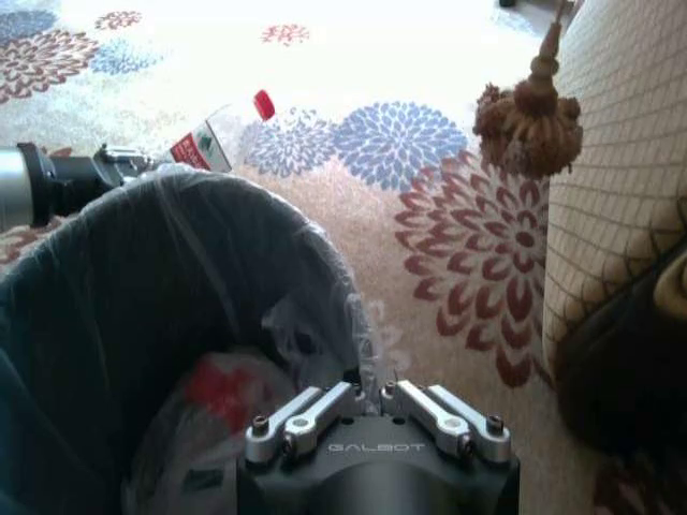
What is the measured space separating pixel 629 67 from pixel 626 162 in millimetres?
172

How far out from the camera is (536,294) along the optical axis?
671 millimetres

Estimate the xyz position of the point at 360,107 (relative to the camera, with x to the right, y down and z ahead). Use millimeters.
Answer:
(39, -363, 1089)

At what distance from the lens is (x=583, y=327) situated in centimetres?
43.9

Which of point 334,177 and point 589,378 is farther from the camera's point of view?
point 334,177

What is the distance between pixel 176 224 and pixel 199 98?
1060 millimetres

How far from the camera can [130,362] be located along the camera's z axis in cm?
24.2

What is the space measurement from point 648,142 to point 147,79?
1.393 meters

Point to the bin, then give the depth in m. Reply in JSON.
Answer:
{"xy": [129, 312], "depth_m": 0.233}

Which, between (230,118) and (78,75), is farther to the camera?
(78,75)

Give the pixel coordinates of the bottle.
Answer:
[220,134]

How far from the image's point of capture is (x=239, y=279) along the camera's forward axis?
0.245 metres

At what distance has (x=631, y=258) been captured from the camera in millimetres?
379

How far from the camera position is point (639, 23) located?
55.3 centimetres

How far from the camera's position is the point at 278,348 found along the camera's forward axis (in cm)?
24.8

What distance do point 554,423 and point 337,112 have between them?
83.8cm

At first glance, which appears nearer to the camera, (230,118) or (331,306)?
(331,306)

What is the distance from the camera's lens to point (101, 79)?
4.046 feet

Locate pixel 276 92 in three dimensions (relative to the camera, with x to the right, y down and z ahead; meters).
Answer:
(-0.234, -0.422, 1.153)
